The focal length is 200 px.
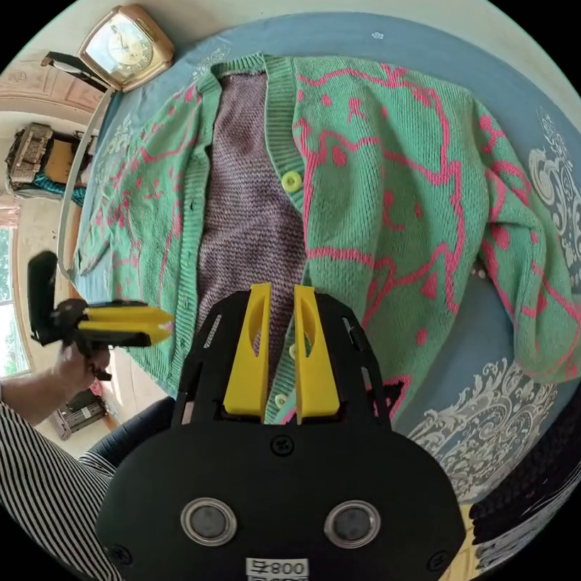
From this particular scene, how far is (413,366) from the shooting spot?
0.19 m

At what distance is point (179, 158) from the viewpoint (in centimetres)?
24.3

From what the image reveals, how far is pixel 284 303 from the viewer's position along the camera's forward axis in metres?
0.22

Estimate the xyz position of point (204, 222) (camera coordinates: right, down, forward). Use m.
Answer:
(-0.120, -0.096, 0.256)

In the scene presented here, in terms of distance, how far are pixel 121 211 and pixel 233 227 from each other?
276mm

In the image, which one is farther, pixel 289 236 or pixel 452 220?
pixel 289 236

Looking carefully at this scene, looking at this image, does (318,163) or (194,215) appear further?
(194,215)

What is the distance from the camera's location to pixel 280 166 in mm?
195

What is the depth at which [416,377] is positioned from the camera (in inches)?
7.44

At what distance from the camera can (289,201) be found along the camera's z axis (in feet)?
0.68

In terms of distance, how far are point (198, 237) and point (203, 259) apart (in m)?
0.03

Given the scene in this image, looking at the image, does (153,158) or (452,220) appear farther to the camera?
(153,158)

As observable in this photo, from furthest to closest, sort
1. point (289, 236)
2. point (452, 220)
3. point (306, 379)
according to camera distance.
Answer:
point (289, 236) → point (452, 220) → point (306, 379)

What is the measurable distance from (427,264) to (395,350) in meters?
0.09

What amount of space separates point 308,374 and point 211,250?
22.2cm

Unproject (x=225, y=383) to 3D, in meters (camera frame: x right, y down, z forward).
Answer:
(-0.023, 0.033, 0.065)

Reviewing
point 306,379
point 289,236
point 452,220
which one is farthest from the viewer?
point 289,236

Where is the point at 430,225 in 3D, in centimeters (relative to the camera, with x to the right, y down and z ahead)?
(13.7, -6.4, 16.2)

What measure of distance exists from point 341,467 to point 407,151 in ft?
0.80

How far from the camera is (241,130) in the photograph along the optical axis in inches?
8.66

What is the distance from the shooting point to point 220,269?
0.828 feet

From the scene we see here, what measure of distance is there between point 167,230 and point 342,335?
307 millimetres

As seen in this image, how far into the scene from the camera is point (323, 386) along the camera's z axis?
0.07 m
